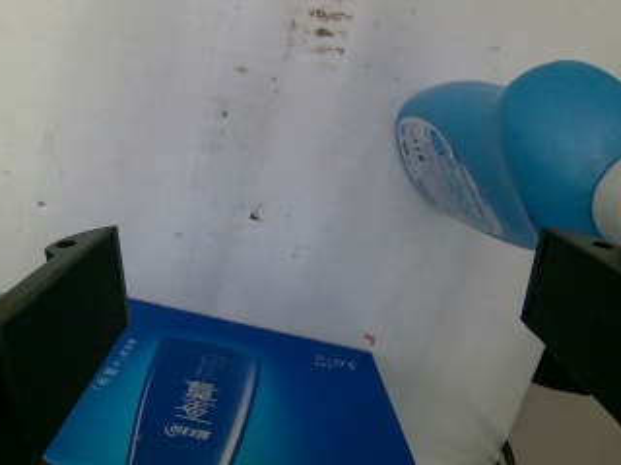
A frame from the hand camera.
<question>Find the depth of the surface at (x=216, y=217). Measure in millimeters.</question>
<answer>309 mm.</answer>
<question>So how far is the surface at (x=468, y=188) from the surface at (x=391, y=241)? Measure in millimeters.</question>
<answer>124 mm.</answer>
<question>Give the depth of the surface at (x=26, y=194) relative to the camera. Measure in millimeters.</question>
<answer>294 mm.</answer>
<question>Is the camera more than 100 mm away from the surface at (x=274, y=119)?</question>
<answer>Yes.</answer>
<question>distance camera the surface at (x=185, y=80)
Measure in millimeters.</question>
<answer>284 mm.</answer>
